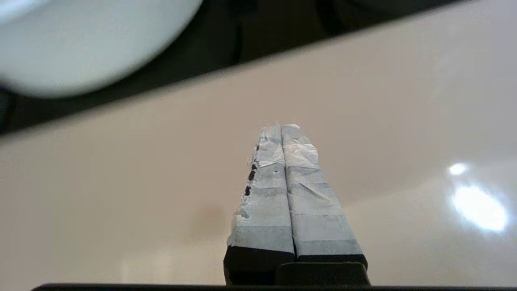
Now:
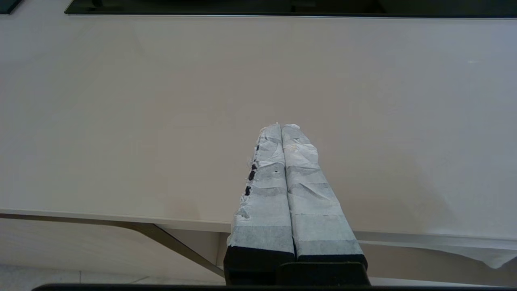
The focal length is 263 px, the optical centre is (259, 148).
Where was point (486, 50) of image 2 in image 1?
[482, 47]
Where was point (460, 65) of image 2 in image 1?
[457, 80]
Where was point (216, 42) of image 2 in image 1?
[157, 130]
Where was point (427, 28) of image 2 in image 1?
[403, 33]
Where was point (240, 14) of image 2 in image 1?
[174, 77]
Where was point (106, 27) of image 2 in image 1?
[21, 144]
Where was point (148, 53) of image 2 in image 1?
[82, 172]
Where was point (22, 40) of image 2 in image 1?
out of view
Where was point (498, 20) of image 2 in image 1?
out of view
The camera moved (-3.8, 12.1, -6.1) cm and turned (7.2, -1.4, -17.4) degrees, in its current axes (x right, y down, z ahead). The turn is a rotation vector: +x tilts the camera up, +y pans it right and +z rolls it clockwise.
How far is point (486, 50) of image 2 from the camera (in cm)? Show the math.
Same point in image 1: (482, 47)
Lens distortion: small
With the camera's turn undone = (482, 47) rotated by (-7.2, 1.4, 17.4) degrees = (503, 152)
Shift in y = 152 - 50 = 102 px
Pixels from centre = 152 - 148 = 4 px
Depth = (focal length * move down - pixels from centre * move ahead) / shift = (263 * 12.1 - 4 * (-6.1)) / 102 = (3182.3 - (-24.4)) / 102 = 3206.7 / 102 = 31.4 cm
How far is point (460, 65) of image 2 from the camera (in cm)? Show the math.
Same point in image 1: (457, 80)
Lens distortion: small
With the camera's turn undone = (457, 80) rotated by (-7.2, 1.4, 17.4) degrees = (472, 176)
Shift in y = 176 - 65 = 111 px
Pixels from centre = 176 - 148 = 28 px
Depth = (focal length * move down - pixels from centre * move ahead) / shift = (263 * 12.1 - 28 * (-6.1)) / 111 = (3182.3 - (-170.8)) / 111 = 3353.1 / 111 = 30.2 cm
